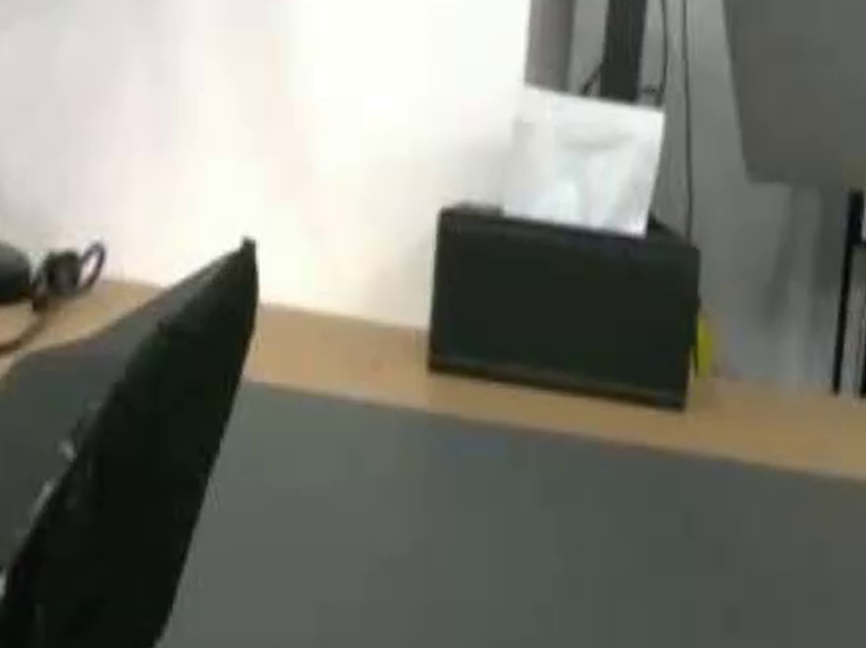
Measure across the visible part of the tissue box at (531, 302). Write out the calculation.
Actual size ≈ 19.5 cm
Opposite edges: (434, 291), (696, 322)
Size in the image = √((696 - 434)² + (322 - 291)²) = 264 px
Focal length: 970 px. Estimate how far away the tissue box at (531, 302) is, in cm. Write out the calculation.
Depth = focal length · actual size / size in the image = 970 · 19.5 / 264 = 71.6 cm
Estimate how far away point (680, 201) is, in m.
3.08
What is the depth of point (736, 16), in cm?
207.7
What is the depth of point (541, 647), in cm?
36.5
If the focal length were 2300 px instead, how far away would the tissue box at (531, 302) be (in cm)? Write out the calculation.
Depth = focal length · actual size / size in the image = 2300 · 19.5 / 264 = 169.9 cm
